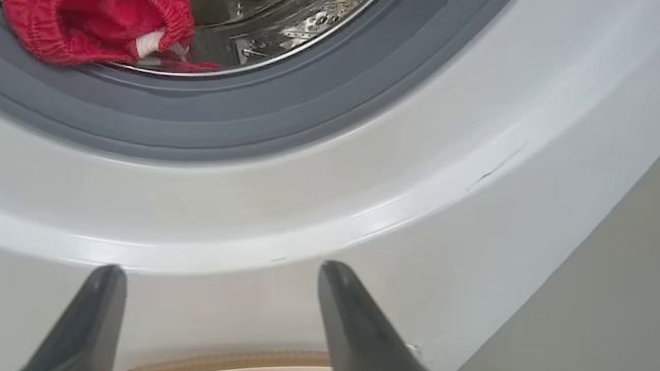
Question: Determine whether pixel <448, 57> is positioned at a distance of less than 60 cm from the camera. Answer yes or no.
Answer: Yes.

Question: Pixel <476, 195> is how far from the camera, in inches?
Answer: Around 13.2 in.

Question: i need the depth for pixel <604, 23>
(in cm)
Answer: Around 28.9 cm.

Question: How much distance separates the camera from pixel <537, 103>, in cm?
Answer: Maybe 31.1 cm.

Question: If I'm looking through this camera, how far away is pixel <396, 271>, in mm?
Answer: It's about 379 mm away.

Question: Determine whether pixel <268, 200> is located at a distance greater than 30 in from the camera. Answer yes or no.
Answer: No.

